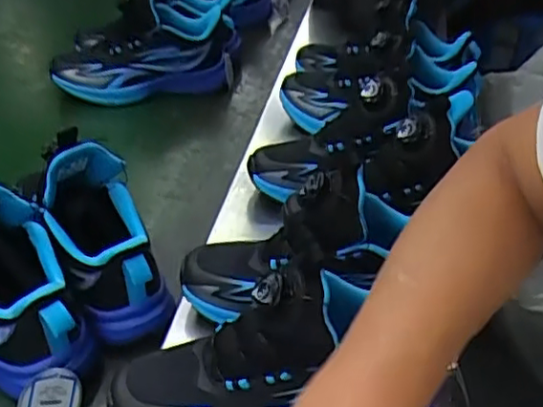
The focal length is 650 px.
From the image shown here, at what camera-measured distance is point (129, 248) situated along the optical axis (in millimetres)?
502

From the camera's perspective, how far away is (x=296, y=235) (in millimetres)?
510

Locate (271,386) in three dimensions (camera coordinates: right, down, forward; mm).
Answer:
(0, 119, 425)

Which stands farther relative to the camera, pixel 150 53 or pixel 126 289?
pixel 150 53

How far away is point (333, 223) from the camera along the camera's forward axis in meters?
0.48

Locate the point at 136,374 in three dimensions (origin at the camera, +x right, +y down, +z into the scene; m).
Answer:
(-0.093, 0.118, 0.452)

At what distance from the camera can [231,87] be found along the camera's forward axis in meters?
0.91

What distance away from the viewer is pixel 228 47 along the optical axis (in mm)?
939

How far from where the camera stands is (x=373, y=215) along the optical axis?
0.53 meters

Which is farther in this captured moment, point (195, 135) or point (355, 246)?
point (195, 135)

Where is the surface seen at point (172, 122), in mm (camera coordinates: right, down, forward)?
(-121, -99, 807)

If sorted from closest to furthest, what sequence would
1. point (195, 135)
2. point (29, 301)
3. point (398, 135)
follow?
1. point (29, 301)
2. point (398, 135)
3. point (195, 135)

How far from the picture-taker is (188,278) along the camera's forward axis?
0.54 meters

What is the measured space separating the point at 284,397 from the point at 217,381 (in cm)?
4.6

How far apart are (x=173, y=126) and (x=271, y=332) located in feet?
1.47

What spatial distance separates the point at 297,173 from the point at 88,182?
20.6 centimetres

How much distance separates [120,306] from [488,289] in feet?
1.06

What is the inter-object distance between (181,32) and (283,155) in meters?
0.26

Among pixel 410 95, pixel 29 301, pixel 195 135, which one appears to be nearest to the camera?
pixel 29 301

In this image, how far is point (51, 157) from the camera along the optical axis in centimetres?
55.2

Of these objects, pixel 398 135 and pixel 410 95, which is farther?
pixel 410 95

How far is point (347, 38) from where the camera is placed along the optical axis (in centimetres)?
91.5

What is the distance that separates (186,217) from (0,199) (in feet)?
0.77
